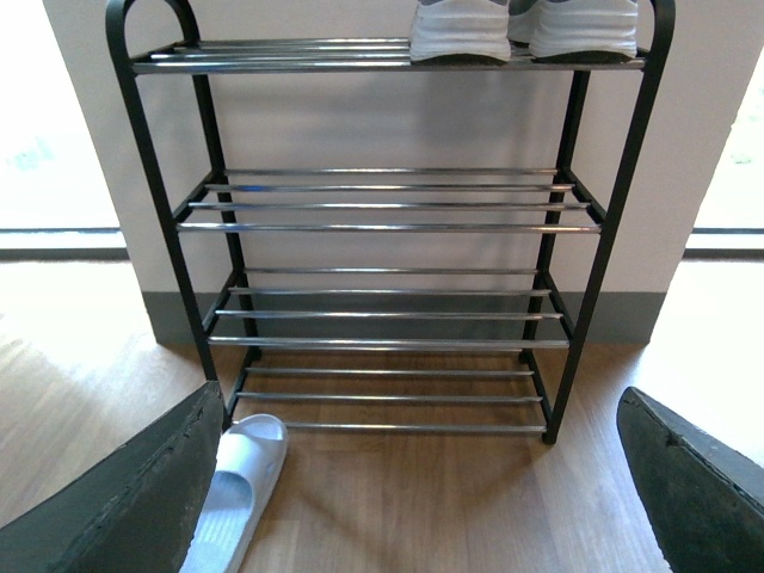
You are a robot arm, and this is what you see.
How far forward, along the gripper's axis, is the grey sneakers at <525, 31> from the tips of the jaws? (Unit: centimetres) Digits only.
42.2
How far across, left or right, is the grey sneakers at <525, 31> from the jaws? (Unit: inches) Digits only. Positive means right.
4.8
